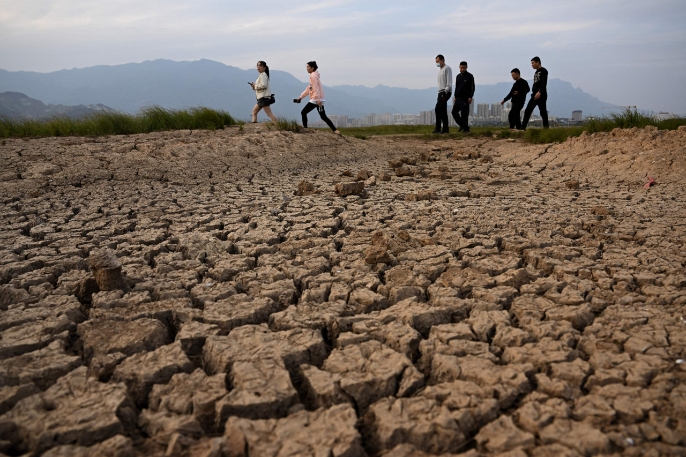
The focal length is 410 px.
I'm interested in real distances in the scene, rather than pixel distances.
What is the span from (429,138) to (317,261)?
782 centimetres

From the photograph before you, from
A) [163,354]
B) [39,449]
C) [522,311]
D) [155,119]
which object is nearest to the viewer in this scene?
[39,449]

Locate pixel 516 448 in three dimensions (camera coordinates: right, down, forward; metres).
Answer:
(0.55, 0.69, 1.30)

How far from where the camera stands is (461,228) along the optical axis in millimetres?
3232

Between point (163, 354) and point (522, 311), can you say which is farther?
point (522, 311)

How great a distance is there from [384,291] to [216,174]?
3681 mm

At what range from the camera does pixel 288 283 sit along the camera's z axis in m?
2.38

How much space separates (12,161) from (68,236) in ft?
8.74

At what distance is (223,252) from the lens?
2.86 metres

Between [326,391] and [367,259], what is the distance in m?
1.19

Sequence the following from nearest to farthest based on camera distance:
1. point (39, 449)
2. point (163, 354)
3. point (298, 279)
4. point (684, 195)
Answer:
point (39, 449) → point (163, 354) → point (298, 279) → point (684, 195)

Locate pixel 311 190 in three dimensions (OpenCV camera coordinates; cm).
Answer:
(-34, -41, 451)

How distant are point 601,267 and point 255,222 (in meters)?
2.52

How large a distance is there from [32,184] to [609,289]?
5.26 meters

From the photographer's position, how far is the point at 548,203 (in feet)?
13.5

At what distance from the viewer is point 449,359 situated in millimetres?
1701

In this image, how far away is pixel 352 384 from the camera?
1562 millimetres

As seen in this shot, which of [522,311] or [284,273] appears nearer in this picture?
[522,311]

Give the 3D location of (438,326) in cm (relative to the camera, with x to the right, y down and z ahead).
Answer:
(45, 46, 196)

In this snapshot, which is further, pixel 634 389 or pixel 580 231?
pixel 580 231

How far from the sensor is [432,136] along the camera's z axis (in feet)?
32.4

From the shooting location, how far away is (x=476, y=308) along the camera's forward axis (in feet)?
6.93

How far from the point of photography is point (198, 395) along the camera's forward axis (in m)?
1.51
